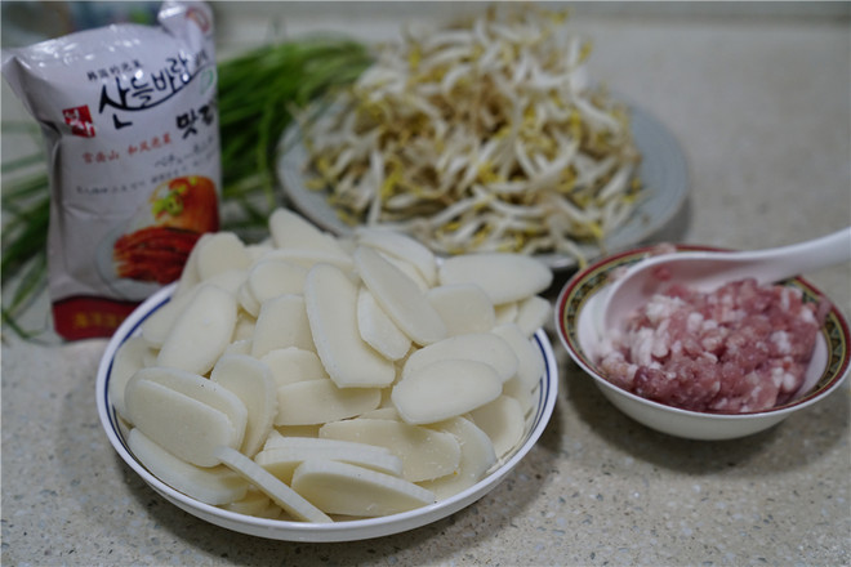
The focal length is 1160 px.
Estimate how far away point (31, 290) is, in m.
0.56
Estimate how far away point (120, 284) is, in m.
0.51
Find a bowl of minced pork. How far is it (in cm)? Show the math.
Location: (707, 351)
Endpoints: (557, 330), (849, 366)
Size in the image = √((849 − 557)² + (366 − 330)²) = 294 px
Actual size ≈ 11.4 cm
Distance = focal length × actual size ÷ size in the image = 1160 × 11.4 ÷ 294 = 45.0 cm
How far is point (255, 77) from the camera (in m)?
0.67
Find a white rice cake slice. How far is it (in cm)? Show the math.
Location: (326, 451)
Endpoints: (254, 456), (401, 460)
Size in the image = √((401 − 254)² + (460 − 456)²) = 147 px
Actual size ≈ 4.9 cm
Distance = focal length × actual size ÷ size in the image = 1160 × 4.9 ÷ 147 = 38.7 cm
